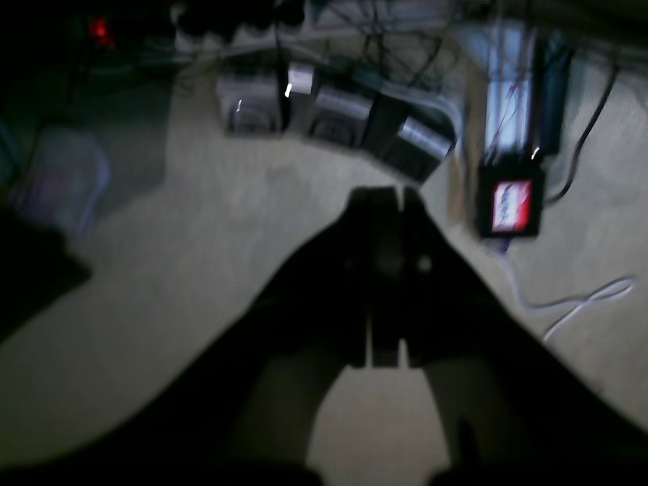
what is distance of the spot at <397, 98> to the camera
The camera is 55.2 centimetres from the spot at <397, 98>.
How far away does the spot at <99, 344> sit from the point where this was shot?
It's 90.4 centimetres away.
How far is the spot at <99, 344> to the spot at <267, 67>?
It's about 66.0 centimetres.
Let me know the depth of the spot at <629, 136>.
The camera is 54.6 centimetres from the spot at <629, 136>.
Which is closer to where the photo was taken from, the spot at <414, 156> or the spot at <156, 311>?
The spot at <414, 156> is in front.
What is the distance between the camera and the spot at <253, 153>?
Depth: 64.3 centimetres.
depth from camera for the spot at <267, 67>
Approximately 56.6 centimetres.
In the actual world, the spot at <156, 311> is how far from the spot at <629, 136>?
About 85.1 centimetres.
